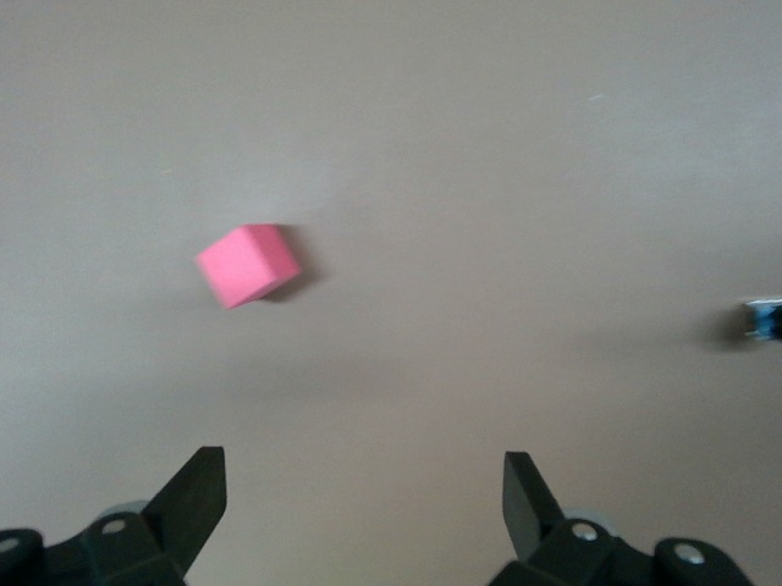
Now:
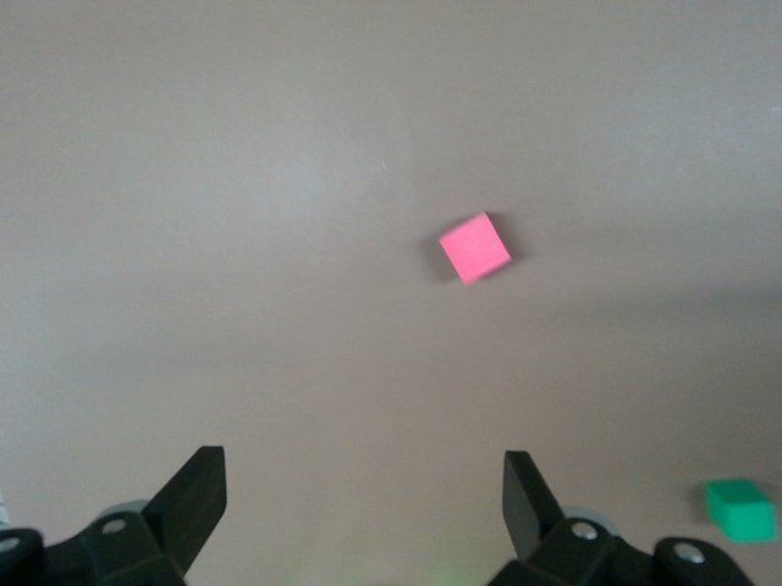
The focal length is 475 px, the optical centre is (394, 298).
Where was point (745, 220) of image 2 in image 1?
[565, 235]
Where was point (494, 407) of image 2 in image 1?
[295, 455]
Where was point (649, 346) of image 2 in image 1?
[463, 389]
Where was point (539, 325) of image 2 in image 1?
[336, 360]
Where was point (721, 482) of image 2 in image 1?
hidden
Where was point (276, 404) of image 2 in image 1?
[74, 440]
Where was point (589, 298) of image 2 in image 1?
[389, 329]
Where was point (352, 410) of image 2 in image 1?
[149, 451]
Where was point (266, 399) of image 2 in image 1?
[64, 434]
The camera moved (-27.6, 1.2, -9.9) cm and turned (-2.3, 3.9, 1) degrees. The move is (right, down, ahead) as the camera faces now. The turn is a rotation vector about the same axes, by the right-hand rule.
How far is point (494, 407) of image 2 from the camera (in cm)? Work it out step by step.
Same point in image 1: (295, 455)
Lens distortion: small
Without the rotation = (295, 455) rotated by (2.3, -3.9, -1) degrees = (265, 438)
Disparity in x = 265 - 494 = -229 px
Pixels from centre = 265 - 394 = -129 px
Depth = (focal length * move right - pixels from centre * move ahead) / disparity = (475 * (-27.6) - (-129) * (-9.9)) / (-229) = (-13110 - 1277.1) / (-229) = -14387.1 / (-229) = 62.8 cm
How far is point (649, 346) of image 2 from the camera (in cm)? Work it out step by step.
Same point in image 1: (463, 389)
Lens distortion: small
Without the rotation = (463, 389) rotated by (2.3, -3.9, -1) degrees = (431, 368)
Disparity in x = 431 - 649 = -218 px
Pixels from centre = 431 - 394 = 37 px
Depth = (focal length * move right - pixels from centre * move ahead) / disparity = (475 * (-27.6) - 37 * (-9.9)) / (-218) = (-13110 - (-366.3)) / (-218) = -12743.7 / (-218) = 58.5 cm
